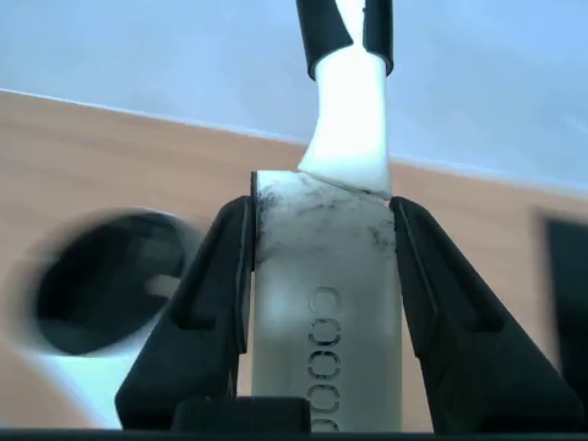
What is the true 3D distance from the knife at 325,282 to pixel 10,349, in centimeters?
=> about 55.2 centimeters
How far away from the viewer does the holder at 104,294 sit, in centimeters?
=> about 32.4 centimeters
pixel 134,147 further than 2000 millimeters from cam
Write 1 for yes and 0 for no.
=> 0
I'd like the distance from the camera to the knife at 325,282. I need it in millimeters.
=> about 121 millimeters
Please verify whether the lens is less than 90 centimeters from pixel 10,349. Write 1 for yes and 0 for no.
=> 1
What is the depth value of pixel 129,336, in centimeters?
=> about 28.8 centimeters
